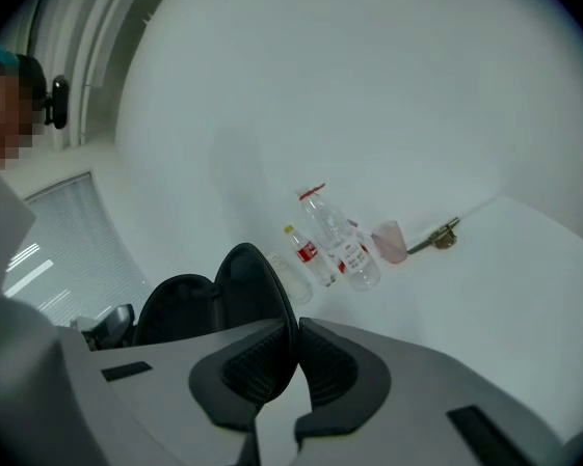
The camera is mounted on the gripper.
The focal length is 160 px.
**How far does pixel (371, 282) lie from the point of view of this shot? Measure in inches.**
roughly 14.4 in

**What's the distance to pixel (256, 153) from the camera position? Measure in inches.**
roughly 18.2 in

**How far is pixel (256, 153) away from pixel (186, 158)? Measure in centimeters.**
roughly 38.3 cm

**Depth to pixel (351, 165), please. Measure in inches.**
roughly 14.7 in

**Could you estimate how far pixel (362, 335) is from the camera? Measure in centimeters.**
roughly 7.1 cm

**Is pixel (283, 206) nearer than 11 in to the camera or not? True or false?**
false

